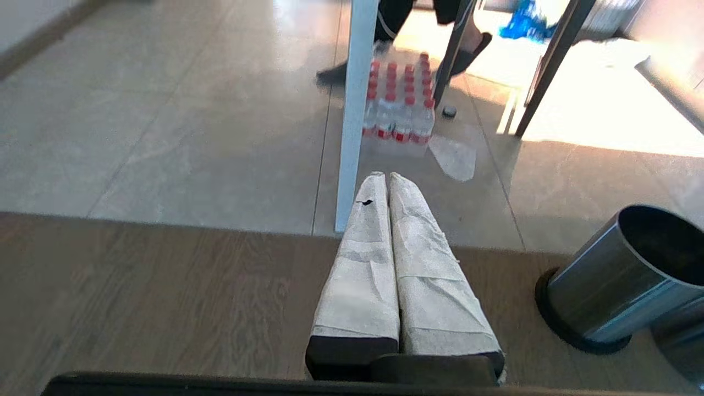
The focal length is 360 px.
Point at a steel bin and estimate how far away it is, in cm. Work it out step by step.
Pixel: (622, 274)
Edges: (603, 227), (653, 322)
Size in pixels = sqrt((653 - 603)**2 + (322 - 227)**2) = 107 px
Physical size ~ 21.5 cm
Depth = focal length * physical size / size in pixels = 360 * 21.5 / 107 = 72.3 cm
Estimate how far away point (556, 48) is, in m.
1.143
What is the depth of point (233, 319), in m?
0.812
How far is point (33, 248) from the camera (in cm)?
88.1
